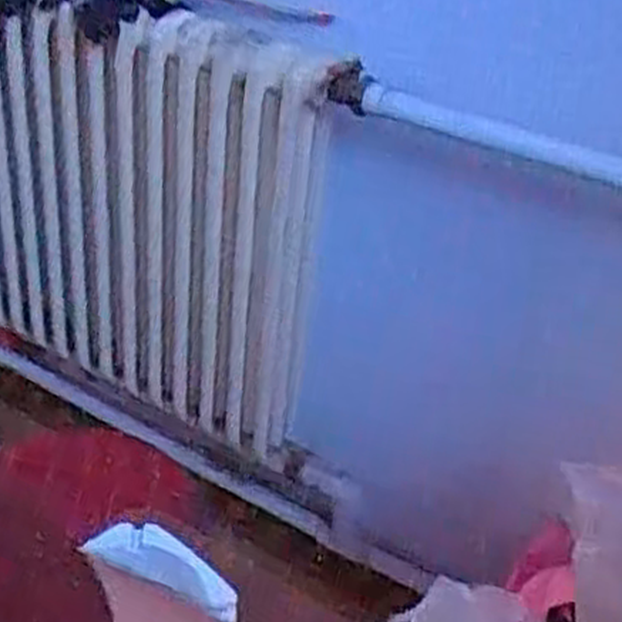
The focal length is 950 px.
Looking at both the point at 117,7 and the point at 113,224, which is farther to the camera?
the point at 113,224

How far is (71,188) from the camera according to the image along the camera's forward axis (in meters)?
1.311

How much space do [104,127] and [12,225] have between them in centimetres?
30.6

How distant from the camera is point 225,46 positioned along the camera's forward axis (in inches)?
40.20

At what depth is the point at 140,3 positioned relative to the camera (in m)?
1.054

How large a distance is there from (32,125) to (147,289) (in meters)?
0.277

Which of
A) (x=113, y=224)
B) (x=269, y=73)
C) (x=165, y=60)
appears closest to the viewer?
(x=269, y=73)

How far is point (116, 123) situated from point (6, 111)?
202 mm

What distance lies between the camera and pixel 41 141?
128.3 cm

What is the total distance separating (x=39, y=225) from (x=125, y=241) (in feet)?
0.616

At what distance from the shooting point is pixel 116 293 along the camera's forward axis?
4.329ft

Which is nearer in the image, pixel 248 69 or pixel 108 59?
pixel 248 69

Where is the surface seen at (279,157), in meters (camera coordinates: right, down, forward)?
(-0.036, -0.175, 1.082)

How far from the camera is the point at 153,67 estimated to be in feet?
3.650

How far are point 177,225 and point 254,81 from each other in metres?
0.286

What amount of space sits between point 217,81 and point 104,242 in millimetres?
331

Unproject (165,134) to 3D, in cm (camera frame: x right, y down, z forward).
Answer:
(-17.8, -21.6, 115.3)

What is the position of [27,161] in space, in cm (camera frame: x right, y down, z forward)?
(-40.0, -21.1, 132.1)

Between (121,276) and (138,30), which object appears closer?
(138,30)

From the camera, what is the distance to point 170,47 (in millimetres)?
1076

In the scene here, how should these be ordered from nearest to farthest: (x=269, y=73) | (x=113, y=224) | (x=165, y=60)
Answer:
(x=269, y=73), (x=165, y=60), (x=113, y=224)

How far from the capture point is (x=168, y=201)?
4.004 feet

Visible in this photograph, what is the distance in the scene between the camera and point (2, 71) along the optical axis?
1.241m
